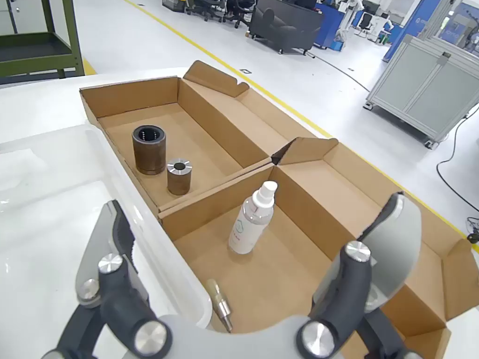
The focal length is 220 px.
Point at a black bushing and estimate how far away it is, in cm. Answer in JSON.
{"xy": [149, 150], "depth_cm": 35.2}
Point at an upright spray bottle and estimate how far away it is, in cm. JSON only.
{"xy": [252, 224], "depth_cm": 27.3}
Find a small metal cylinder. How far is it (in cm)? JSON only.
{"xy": [179, 177], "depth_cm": 34.7}
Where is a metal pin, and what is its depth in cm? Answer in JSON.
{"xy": [220, 305], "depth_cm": 26.9}
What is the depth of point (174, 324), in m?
0.060
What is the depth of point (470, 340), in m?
0.319
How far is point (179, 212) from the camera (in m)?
0.289
